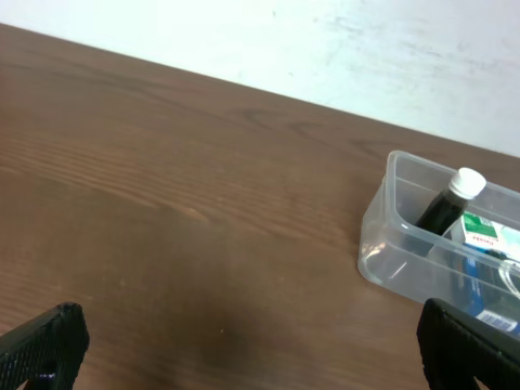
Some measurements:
Measured side to side, is the white cap larger than 16 millimetres?
Yep
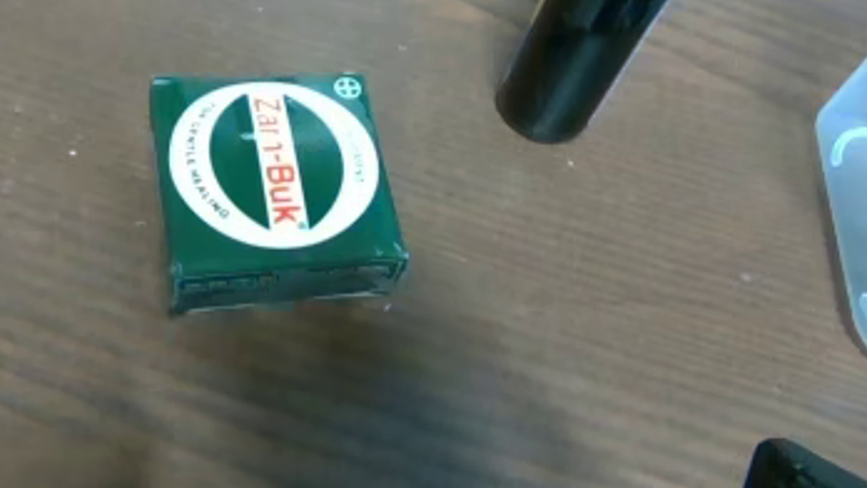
Measured side to side, is the small green box larger than 30 millimetres?
Yep
